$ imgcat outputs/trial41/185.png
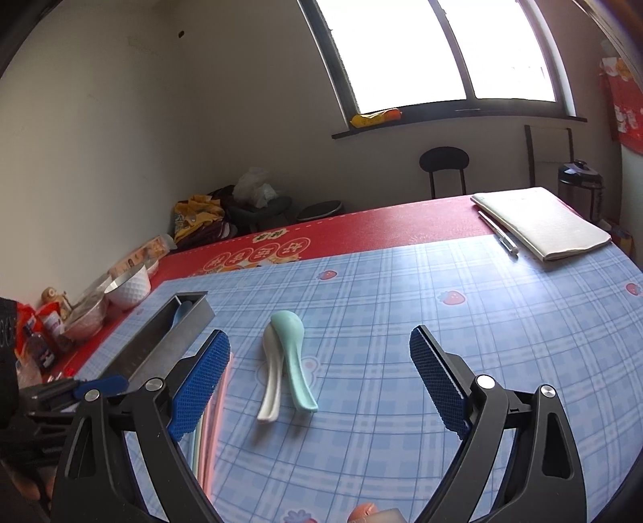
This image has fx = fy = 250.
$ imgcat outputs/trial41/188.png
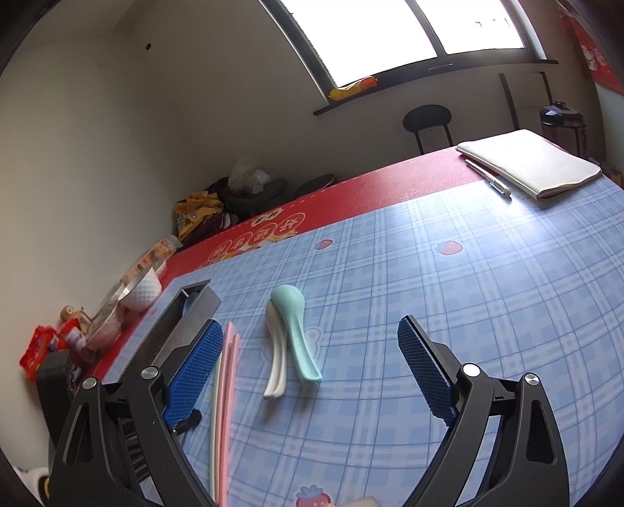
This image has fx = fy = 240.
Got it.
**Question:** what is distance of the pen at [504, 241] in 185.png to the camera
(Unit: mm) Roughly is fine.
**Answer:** 274 millimetres

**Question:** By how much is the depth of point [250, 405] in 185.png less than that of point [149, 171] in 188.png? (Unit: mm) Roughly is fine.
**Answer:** 806 millimetres

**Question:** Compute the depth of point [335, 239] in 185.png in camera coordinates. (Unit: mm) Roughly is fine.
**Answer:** 471 millimetres

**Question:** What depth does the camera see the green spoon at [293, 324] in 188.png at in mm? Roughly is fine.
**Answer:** 226 millimetres

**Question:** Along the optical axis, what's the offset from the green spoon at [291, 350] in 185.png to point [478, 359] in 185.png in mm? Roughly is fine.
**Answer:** -67 millimetres

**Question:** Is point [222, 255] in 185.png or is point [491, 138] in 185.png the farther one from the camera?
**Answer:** Point [491, 138] in 185.png

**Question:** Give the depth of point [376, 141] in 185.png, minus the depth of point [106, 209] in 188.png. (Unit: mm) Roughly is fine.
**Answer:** 312 millimetres

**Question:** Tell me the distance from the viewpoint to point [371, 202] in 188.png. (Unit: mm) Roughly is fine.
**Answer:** 392 millimetres

